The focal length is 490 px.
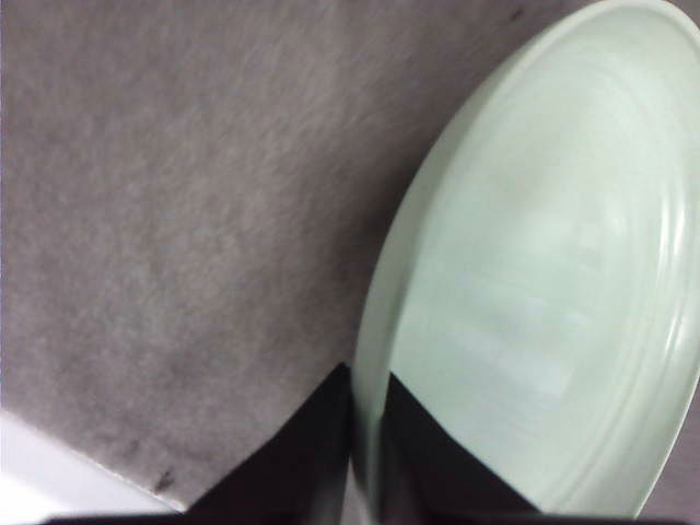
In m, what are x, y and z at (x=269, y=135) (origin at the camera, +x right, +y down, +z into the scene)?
(-0.034, -0.048, 0.189)

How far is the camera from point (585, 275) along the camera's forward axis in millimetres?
179

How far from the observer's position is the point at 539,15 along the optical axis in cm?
22.4

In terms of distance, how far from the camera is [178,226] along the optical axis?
182 mm

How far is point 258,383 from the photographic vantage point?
19.1 cm

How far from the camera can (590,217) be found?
17.1 cm

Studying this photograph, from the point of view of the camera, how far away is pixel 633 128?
164 mm

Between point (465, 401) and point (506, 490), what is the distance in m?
0.09

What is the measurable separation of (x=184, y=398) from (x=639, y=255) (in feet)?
0.59

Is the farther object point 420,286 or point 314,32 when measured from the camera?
point 314,32

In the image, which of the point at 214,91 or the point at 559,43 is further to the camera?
the point at 214,91

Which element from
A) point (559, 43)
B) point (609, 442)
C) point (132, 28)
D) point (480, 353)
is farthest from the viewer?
point (609, 442)

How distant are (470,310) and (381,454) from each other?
66 mm

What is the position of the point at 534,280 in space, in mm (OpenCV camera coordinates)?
(58, 6, 164)

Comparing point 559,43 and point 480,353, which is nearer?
point 559,43

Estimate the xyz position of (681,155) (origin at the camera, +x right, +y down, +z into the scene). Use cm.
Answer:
(11.7, -3.8, 18.0)

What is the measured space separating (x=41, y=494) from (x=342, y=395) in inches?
5.46

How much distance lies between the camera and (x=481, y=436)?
16.2 centimetres

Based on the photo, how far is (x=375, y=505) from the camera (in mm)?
100

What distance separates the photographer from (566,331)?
0.590ft

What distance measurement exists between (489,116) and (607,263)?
0.09 metres

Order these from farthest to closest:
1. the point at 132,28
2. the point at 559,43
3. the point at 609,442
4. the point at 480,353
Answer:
the point at 609,442 → the point at 132,28 → the point at 480,353 → the point at 559,43

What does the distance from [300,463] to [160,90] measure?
0.498 feet
